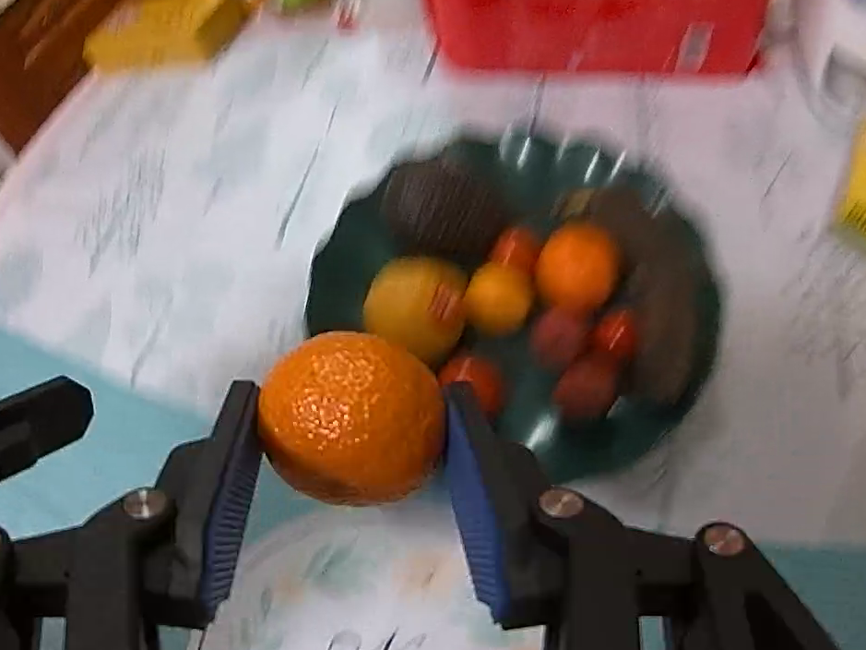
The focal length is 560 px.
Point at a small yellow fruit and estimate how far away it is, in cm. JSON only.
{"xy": [498, 298], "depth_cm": 28.8}
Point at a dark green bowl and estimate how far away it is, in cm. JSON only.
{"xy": [534, 174], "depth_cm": 35.7}
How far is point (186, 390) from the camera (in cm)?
33.9
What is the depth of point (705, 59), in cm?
36.7
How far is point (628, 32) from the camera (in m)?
0.365
